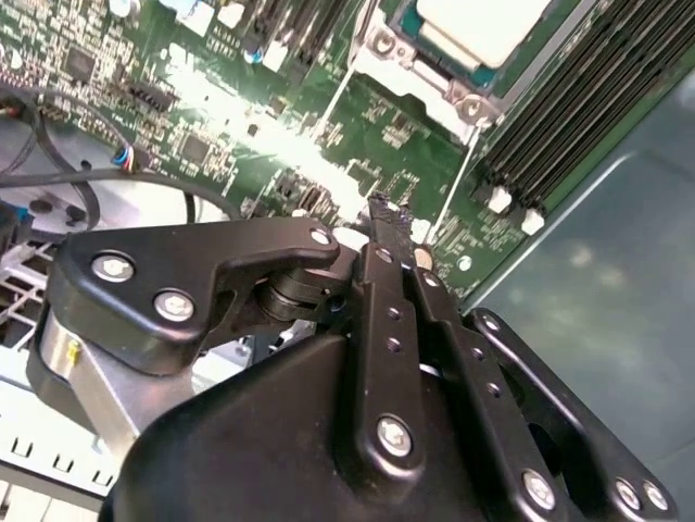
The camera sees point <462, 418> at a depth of 8.1cm.
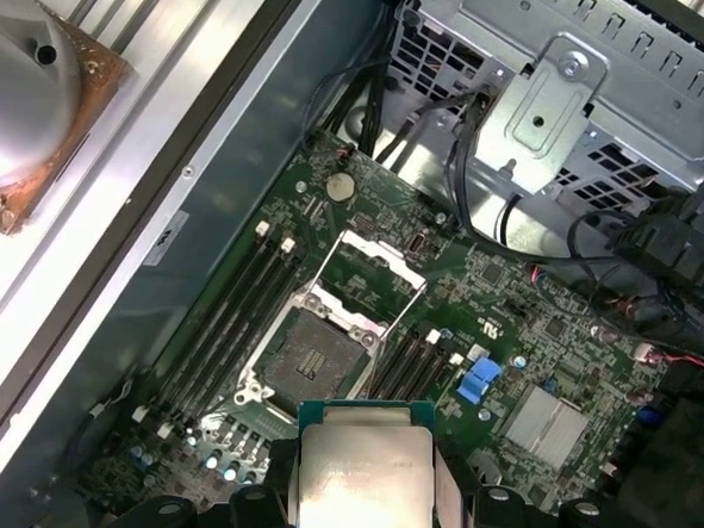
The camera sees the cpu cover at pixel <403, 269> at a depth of 31.9cm.
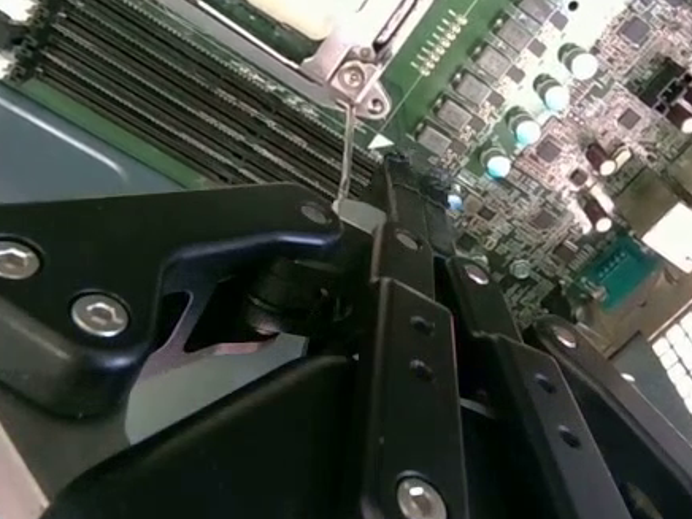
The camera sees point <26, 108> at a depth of 20.5cm.
